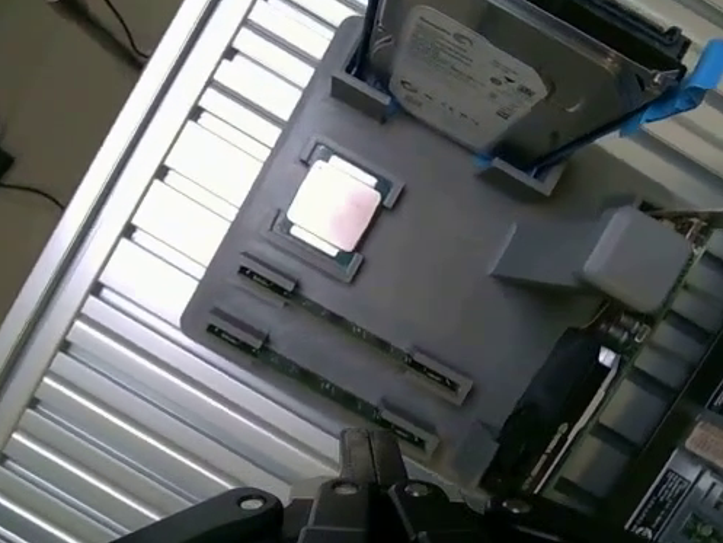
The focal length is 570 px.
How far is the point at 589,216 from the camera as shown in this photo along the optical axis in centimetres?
33.6

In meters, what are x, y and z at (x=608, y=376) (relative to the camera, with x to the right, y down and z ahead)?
(0.109, 0.047, 0.261)

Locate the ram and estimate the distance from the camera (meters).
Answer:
(344, 326), 0.327 meters

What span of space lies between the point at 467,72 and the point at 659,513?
10.52 inches

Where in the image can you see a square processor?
[335, 208]

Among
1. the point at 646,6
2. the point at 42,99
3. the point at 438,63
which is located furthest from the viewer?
the point at 42,99

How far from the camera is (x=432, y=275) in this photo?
329 mm

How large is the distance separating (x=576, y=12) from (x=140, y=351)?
28.0cm

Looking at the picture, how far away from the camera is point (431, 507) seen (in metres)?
0.104

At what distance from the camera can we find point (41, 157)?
1.128 metres

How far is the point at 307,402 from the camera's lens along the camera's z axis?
0.333 metres

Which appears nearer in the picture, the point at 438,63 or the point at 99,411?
the point at 438,63

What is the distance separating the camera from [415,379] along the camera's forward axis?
0.308 m

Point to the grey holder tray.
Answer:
(437, 267)

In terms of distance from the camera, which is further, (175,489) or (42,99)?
(42,99)

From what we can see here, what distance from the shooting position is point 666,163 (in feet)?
1.131

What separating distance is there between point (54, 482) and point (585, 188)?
0.359 m

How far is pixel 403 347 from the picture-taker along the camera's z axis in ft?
1.080

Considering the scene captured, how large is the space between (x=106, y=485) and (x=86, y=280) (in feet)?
0.410

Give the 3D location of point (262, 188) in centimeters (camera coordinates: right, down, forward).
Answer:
(-5.7, -4.7, 32.5)

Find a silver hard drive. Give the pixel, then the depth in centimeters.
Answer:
(474, 72), 23.3 centimeters
